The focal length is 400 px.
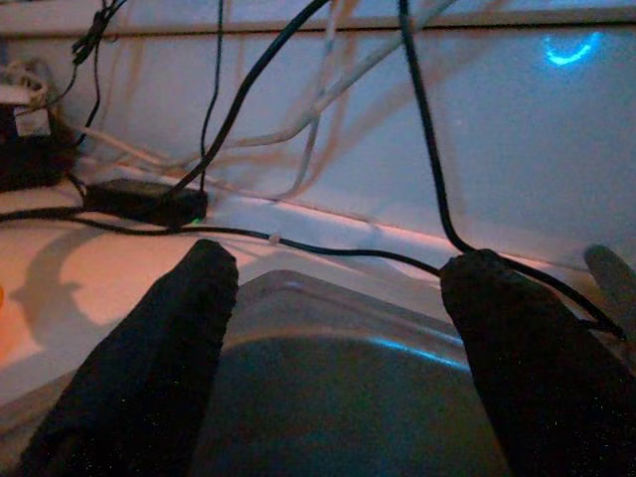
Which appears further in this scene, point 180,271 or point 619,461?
point 180,271

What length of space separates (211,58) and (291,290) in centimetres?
26.2

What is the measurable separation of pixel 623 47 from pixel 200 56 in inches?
14.19

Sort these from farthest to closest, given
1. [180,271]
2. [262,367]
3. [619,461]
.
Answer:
[262,367] → [180,271] → [619,461]

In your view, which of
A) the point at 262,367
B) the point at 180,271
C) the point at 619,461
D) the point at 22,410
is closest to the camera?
the point at 619,461

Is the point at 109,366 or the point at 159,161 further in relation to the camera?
the point at 159,161

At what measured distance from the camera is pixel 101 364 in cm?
6.2

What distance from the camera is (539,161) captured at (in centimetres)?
28.2

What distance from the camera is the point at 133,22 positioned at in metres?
0.430

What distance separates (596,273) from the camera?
24.7cm

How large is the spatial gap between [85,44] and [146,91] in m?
0.087

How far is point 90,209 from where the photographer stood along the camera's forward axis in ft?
1.465

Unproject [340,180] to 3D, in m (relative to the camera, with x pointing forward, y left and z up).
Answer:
(0.379, -0.022, 0.052)

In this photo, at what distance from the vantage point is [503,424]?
0.074 m

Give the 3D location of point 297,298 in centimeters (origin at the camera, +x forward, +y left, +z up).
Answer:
(29.3, 1.5, -4.7)

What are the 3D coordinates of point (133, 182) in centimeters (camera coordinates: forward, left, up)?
(48.3, 22.5, 6.5)

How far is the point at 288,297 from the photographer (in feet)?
0.964

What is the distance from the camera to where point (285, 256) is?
360 millimetres

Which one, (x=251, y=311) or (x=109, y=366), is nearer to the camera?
(x=109, y=366)

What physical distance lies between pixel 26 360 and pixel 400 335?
22.3cm

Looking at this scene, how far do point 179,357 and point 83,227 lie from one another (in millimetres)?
412

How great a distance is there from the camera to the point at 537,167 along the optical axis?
284 millimetres

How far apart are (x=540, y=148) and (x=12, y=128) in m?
0.601
